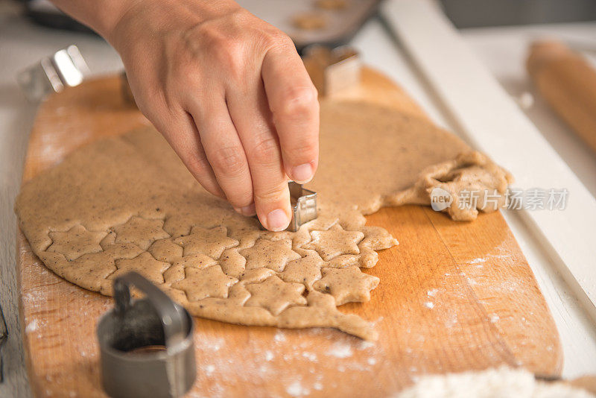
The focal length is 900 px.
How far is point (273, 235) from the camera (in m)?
0.54
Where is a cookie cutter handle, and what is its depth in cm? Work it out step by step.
Pixel: (159, 303)
Opposite edges: (116, 278), (186, 333)
Size in pixels = sqrt((186 - 116)^2 + (333 - 278)^2) = 89 px
Real size: about 4.1 cm
Distance from the camera = focal length * real size / size in pixels = 900 * 4.1 / 89 = 41.5 cm
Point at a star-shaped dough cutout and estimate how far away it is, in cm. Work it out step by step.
Pixel: (205, 283)
Opposite edges: (172, 285), (237, 281)
Size in pixels = sqrt((237 - 172)^2 + (285 - 281)^2) = 65 px
Real size: about 3.6 cm
Distance from the camera = focal length * real size / size in pixels = 900 * 3.6 / 65 = 49.8 cm
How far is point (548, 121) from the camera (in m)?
0.73
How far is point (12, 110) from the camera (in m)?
0.74
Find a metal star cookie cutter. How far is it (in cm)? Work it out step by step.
Pixel: (54, 74)
Opposite edges: (21, 89), (84, 59)
Size in pixels = sqrt((84 - 21)^2 + (89 - 59)^2) = 70 px
Real size: about 5.8 cm
Distance from the camera = focal length * real size / size in pixels = 900 * 5.8 / 70 = 74.6 cm
